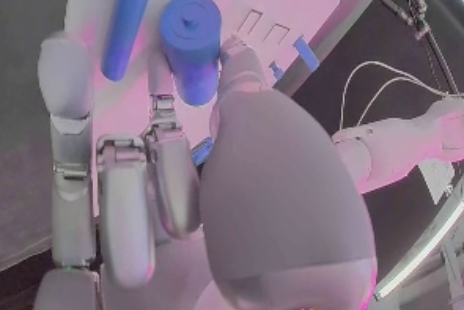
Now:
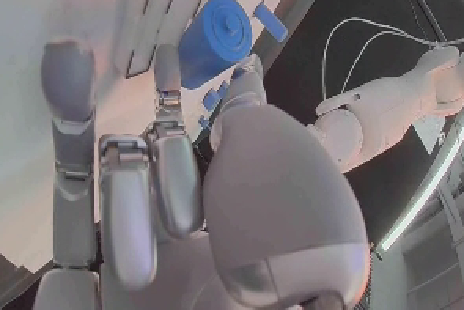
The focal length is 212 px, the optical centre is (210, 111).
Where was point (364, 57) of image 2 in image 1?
[379, 98]
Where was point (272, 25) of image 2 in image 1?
[307, 56]
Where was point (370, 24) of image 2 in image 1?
[388, 69]
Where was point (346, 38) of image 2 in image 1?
[366, 79]
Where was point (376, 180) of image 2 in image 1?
[381, 221]
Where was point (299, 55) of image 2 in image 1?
[321, 88]
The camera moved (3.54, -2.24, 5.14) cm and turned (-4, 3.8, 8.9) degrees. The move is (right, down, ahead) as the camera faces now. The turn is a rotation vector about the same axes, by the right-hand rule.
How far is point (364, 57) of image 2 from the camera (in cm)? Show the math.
In image 1: (379, 98)
Lens distortion: too large to triangulate
Depth by eye ≈ 63.2 cm
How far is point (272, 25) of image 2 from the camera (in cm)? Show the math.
In image 1: (307, 56)
Lens distortion: too large to triangulate
Depth by eye ≈ 21.7 cm
